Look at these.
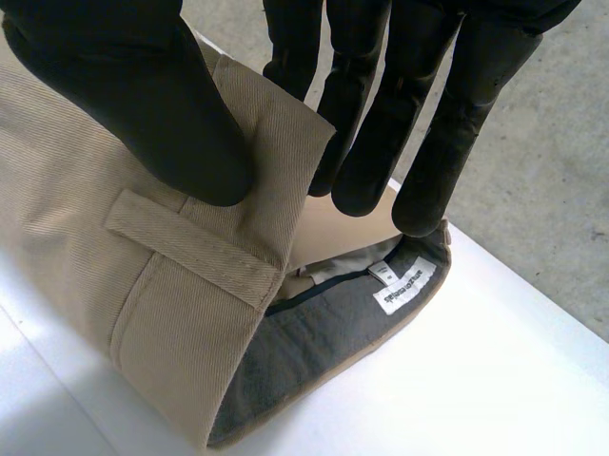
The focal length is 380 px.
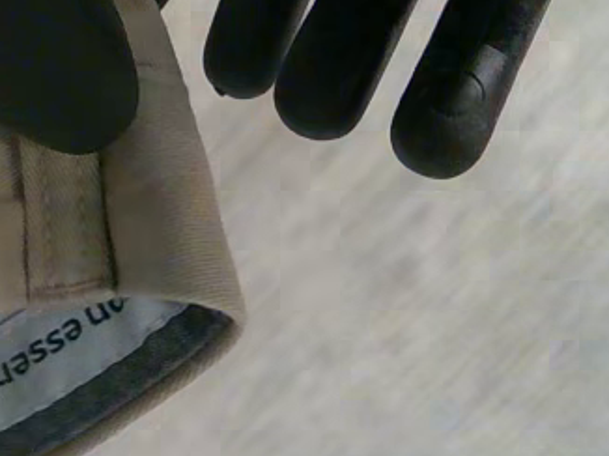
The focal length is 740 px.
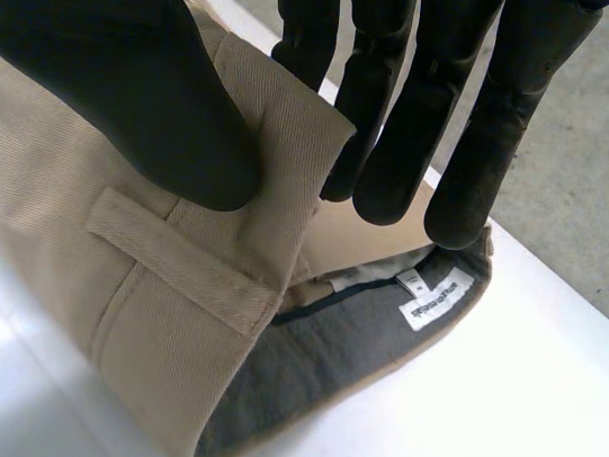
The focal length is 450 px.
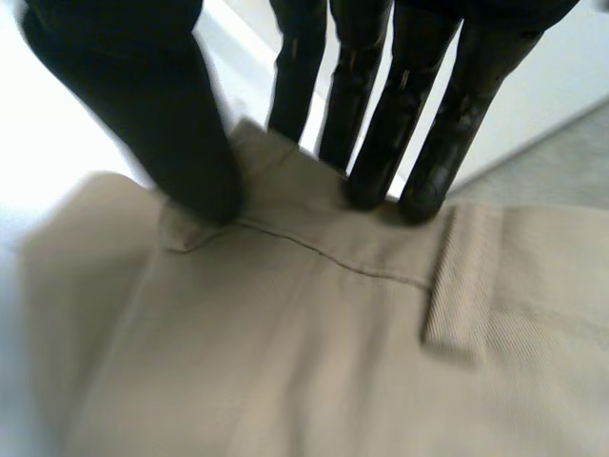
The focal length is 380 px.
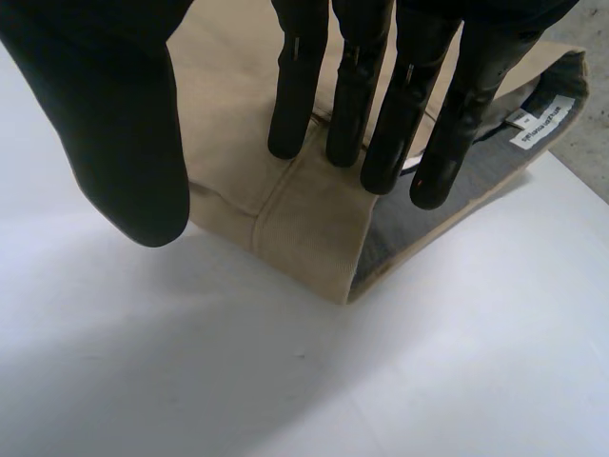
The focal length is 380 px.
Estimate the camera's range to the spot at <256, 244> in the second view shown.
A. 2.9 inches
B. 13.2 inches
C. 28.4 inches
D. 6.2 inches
C. 28.4 inches
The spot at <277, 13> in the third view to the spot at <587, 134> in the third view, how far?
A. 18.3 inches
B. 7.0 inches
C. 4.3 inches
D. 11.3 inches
A. 18.3 inches
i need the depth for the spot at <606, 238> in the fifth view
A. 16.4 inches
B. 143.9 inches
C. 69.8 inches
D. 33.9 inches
A. 16.4 inches
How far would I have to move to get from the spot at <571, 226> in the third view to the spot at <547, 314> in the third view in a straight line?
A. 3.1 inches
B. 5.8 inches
B. 5.8 inches
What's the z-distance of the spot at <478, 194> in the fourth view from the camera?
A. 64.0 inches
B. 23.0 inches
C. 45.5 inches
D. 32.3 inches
D. 32.3 inches
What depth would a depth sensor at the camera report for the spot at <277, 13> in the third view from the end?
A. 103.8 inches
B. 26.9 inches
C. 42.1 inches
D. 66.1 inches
B. 26.9 inches
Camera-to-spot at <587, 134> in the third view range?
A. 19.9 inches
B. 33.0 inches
A. 19.9 inches
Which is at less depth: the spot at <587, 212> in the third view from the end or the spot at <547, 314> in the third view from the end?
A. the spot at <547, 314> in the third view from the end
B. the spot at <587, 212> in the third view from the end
A. the spot at <547, 314> in the third view from the end
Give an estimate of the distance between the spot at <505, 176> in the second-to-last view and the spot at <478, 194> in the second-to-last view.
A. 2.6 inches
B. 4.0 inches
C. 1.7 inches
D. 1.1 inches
A. 2.6 inches
